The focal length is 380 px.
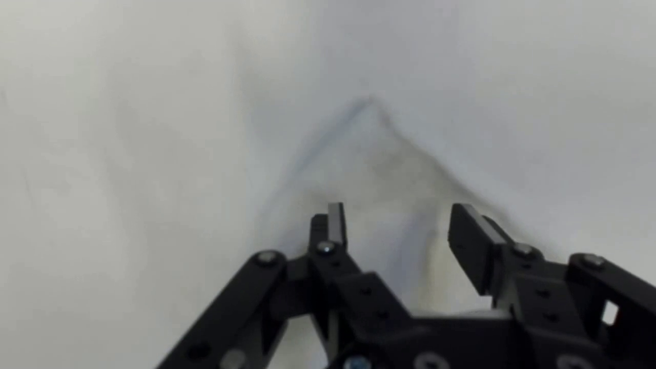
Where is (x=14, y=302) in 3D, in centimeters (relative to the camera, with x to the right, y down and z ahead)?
(-18.6, 6.9, 22.2)

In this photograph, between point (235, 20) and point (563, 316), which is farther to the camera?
point (235, 20)

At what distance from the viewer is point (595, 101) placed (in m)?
0.19

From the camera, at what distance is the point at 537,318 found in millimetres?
89

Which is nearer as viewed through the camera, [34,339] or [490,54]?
[490,54]

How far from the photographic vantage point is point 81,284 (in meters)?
0.22

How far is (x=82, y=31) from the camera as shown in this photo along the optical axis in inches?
7.32

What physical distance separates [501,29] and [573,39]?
3.5 centimetres

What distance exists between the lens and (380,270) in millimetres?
206

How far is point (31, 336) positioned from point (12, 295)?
28 mm

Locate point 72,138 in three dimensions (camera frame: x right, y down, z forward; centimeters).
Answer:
(-13.6, -2.5, 19.9)

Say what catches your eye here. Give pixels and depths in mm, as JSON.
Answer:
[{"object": "cloth", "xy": [353, 169], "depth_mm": 200}]

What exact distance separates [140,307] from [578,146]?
0.26 metres

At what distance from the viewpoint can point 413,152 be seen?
0.642ft

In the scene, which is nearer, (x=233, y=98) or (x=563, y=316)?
(x=563, y=316)

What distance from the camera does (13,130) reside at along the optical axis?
19.8 centimetres

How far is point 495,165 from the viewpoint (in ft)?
0.64

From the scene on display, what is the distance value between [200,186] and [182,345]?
13.0 cm
